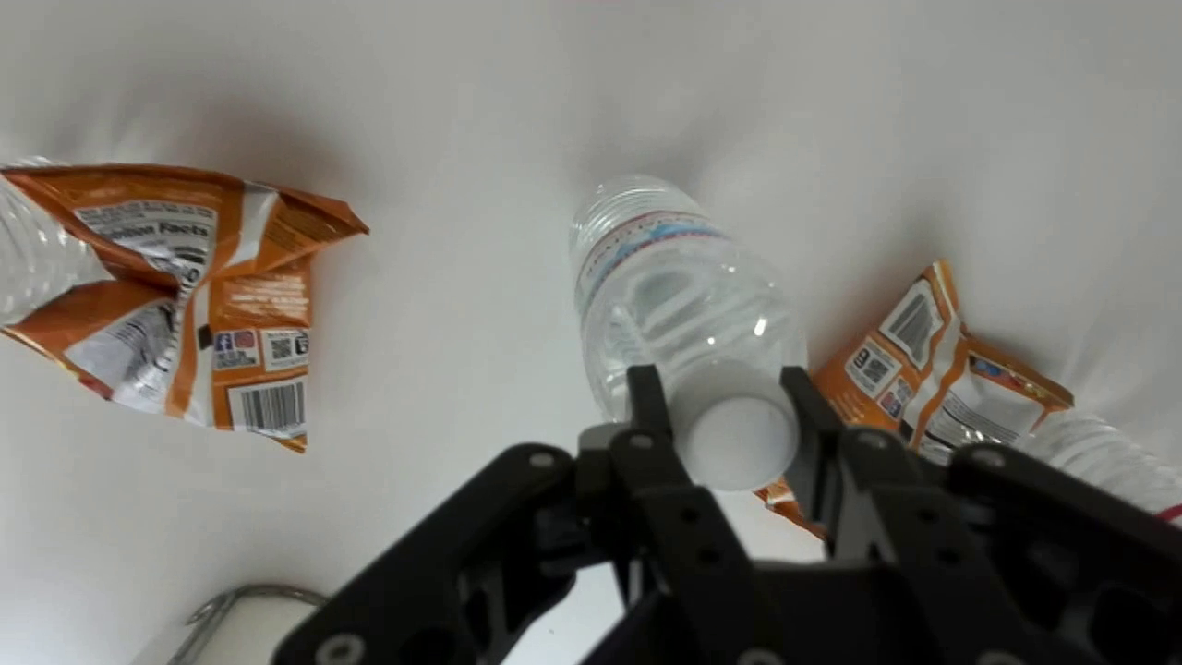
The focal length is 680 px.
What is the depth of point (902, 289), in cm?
35.4
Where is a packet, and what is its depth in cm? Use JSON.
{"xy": [178, 335], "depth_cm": 29.3}
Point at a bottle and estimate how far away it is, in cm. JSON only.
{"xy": [679, 296], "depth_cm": 17.6}
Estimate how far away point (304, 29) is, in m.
0.307
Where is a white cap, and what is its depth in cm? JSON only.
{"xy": [732, 414], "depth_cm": 14.2}
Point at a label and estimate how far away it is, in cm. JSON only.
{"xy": [662, 224], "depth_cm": 20.4}
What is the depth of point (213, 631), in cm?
38.0
